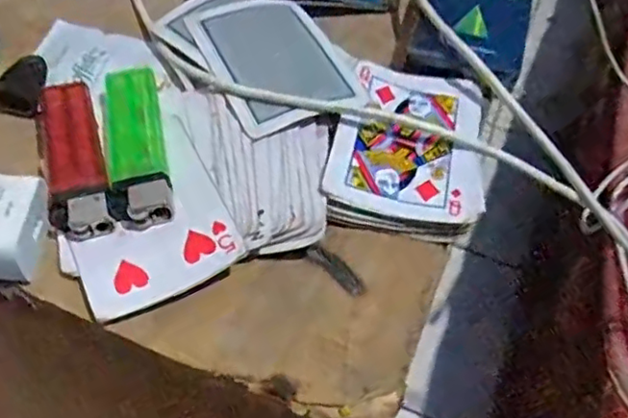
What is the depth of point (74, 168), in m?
0.255
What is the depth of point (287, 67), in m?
0.294
